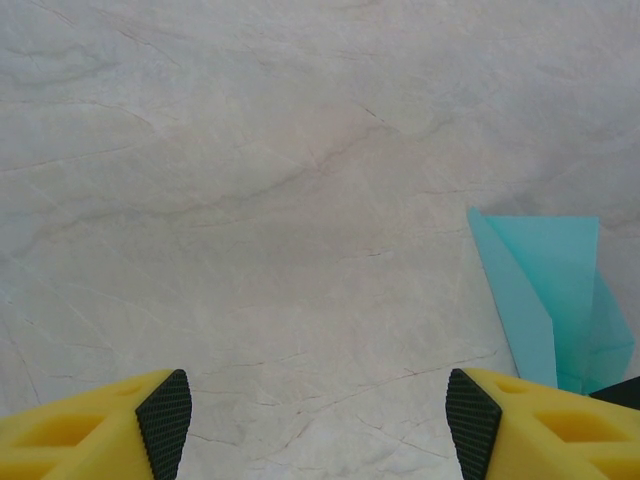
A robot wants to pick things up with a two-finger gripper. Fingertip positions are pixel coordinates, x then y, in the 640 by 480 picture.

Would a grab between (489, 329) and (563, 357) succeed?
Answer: Yes

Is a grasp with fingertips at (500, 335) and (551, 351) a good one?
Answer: Yes

